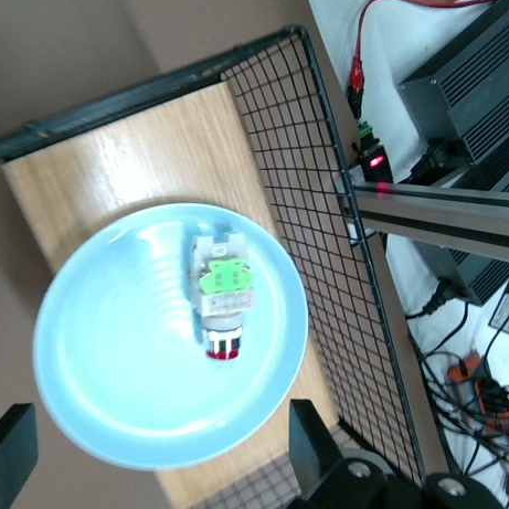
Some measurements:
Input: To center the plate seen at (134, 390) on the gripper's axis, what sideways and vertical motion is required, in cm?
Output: Left by 3.0 centimetres, down by 4.7 centimetres.
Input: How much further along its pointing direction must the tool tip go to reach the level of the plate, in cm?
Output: 12.7 centimetres.
